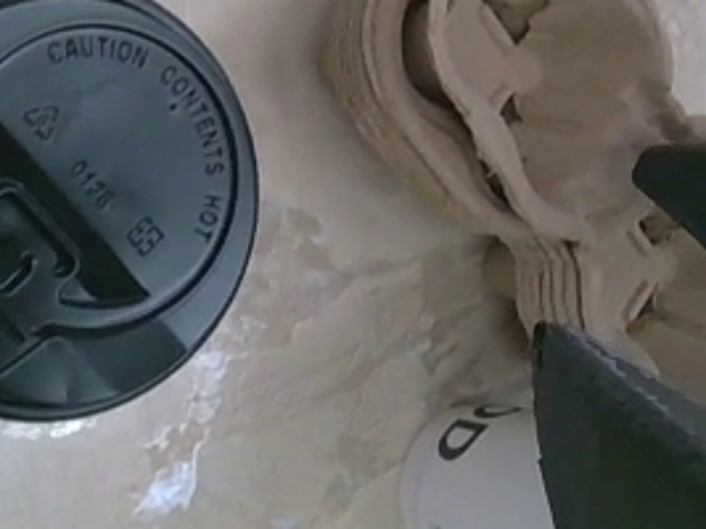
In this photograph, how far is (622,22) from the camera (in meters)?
0.36

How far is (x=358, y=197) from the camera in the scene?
37.6 centimetres

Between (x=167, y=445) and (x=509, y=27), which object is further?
(x=509, y=27)

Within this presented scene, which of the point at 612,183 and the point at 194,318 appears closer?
the point at 194,318

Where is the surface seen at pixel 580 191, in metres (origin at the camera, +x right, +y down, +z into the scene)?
(0.076, -0.025, 0.352)

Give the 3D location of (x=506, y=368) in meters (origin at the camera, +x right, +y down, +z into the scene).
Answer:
(0.061, 0.041, 0.425)

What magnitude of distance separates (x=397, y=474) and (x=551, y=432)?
0.26 meters

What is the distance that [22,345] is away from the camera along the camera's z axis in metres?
0.19

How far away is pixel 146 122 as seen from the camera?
0.20m

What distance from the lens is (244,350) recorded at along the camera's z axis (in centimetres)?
35.5

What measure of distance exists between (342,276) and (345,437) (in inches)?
2.31

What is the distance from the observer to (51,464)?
320 mm

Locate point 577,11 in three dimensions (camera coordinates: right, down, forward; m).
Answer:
(0.080, -0.090, 0.365)

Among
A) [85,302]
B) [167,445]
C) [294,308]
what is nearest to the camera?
[85,302]

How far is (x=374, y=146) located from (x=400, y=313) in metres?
0.07

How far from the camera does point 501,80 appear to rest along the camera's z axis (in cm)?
37.6

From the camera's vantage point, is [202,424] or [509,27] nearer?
[202,424]

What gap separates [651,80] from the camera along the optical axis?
365mm

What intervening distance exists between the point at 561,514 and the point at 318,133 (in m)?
0.24

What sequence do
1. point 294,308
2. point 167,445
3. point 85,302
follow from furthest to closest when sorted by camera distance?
point 294,308, point 167,445, point 85,302

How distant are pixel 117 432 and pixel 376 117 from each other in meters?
0.13

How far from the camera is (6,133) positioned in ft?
0.61

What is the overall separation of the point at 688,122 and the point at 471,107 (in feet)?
0.33
